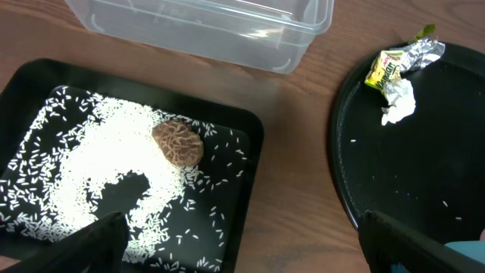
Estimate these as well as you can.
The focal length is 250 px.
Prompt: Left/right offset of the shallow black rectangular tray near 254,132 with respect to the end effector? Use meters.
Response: right by 0.012

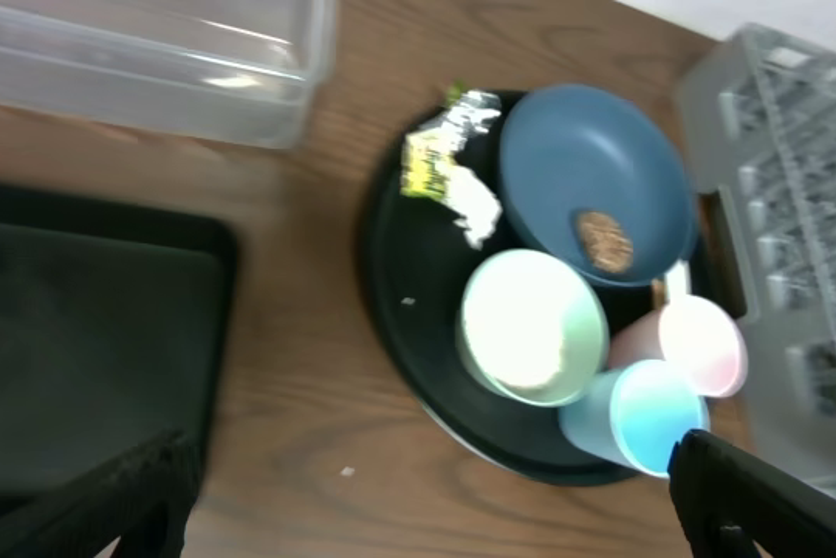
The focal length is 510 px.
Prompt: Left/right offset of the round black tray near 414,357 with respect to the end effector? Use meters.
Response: left by 0.018

